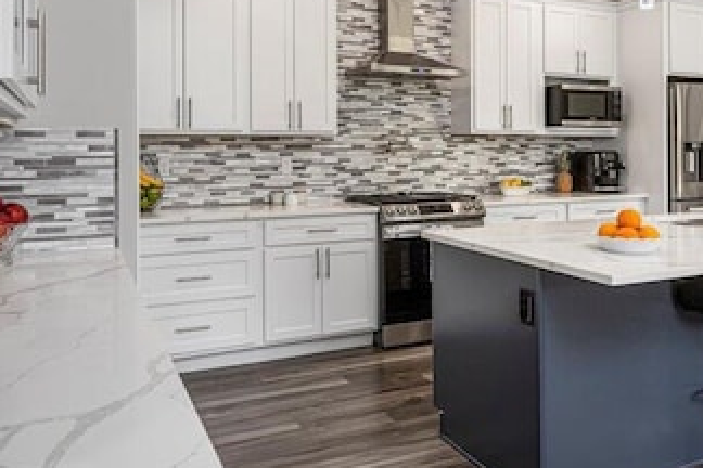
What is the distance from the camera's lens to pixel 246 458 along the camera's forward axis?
2905 mm

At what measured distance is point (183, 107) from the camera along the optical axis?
4.01m

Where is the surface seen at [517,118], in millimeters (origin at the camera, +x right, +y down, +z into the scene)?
(1300, -908, 4895)

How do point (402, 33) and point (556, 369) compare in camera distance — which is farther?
point (402, 33)

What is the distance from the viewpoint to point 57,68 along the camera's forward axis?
2.50 meters

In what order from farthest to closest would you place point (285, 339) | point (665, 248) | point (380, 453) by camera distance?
point (285, 339) > point (380, 453) > point (665, 248)

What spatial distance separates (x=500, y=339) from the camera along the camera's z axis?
249 cm

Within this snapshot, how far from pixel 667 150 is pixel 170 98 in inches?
144

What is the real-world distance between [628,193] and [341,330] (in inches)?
104

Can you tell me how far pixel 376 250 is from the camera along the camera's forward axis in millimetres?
4234

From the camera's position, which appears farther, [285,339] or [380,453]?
[285,339]

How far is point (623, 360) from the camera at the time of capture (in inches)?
94.5

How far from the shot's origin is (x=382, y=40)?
4569 mm

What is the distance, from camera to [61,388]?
1.19 m

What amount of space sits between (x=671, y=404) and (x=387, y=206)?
2132 millimetres

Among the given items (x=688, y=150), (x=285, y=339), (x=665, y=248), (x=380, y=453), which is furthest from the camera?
(x=688, y=150)

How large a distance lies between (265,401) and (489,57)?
290 cm

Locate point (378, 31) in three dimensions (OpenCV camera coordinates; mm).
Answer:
(207, -1504, 4663)

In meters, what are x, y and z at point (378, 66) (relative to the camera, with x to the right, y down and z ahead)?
(0.20, -1.18, 4.45)

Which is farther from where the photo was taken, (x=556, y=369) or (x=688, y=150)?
(x=688, y=150)

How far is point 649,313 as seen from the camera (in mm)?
2425

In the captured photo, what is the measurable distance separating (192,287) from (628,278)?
2639mm

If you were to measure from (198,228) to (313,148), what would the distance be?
1.15 meters
